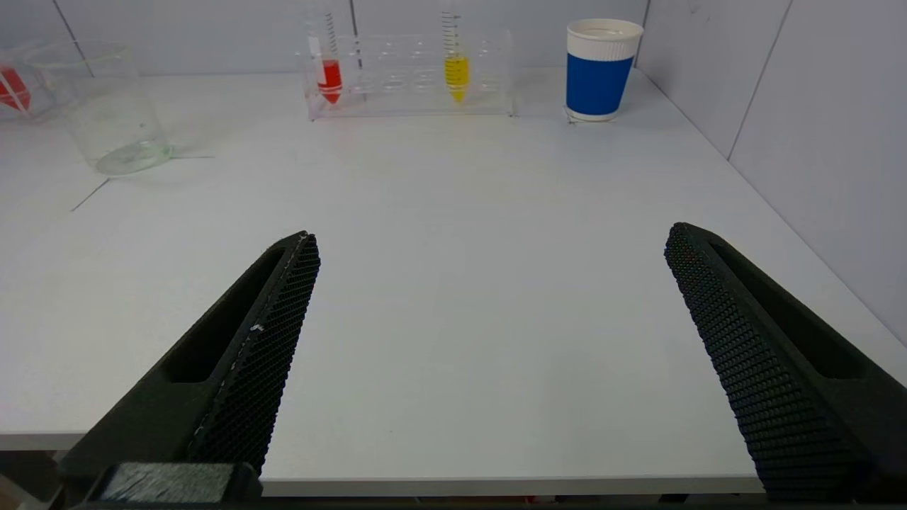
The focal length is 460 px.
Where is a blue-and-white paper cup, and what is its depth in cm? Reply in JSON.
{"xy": [603, 40], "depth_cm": 44.9}
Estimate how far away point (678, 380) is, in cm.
25.0
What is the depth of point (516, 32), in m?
0.64
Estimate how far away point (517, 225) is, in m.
0.36
